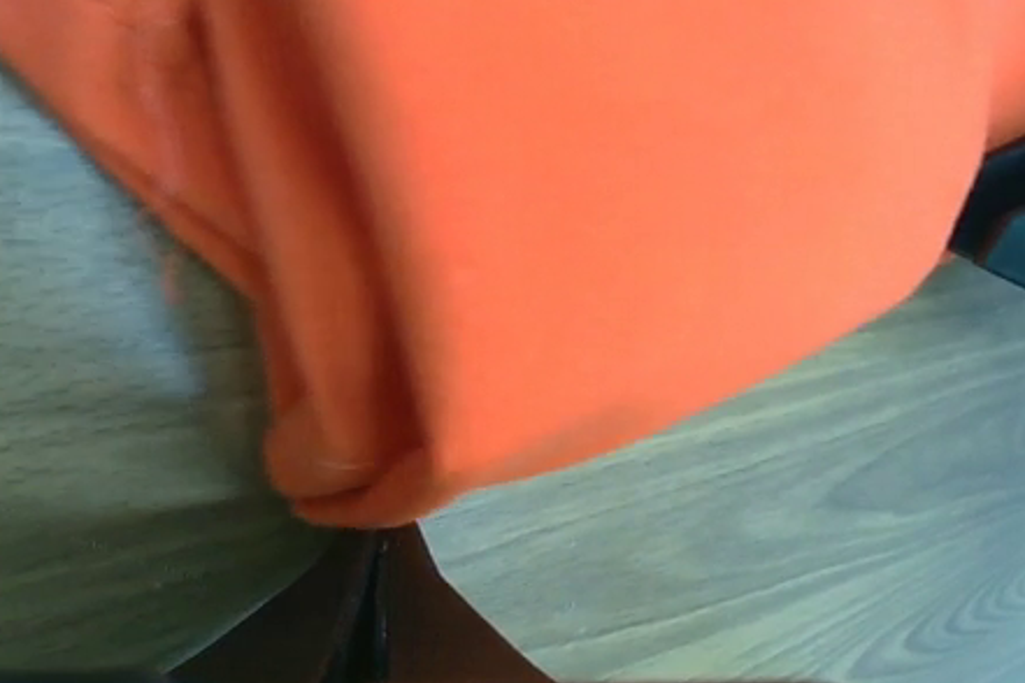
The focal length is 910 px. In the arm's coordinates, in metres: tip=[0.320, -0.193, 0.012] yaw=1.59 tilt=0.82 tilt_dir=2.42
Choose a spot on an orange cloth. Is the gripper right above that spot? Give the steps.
Orange cloth: pixel (554, 135)
Where the gripper would land: (371, 502)
Offset right in the picture: about 0.017 m
Offset up in the picture: about 0.059 m
Picture right, in the arm's axes = (cos(yaw), sin(yaw)) = (cos(1.59), sin(1.59)) = (-0.019, 1.000)
Picture up, in the arm's axes = (-sin(yaw), cos(yaw)) = (-1.000, -0.019)
Move = offset right * picture right + offset up * picture up = 0.017 * (-0.019, 1.000) + 0.059 * (-1.000, -0.019) = (-0.059, 0.016) m
New position = tip + move = (0.320, -0.193) + (-0.059, 0.016) = (0.261, -0.177) m
Distance to move = sqrt((-0.059)^2 + 0.016^2) = 0.061 m
Lined up (within 0.02 m)? 0.061 >= 0.02, so no
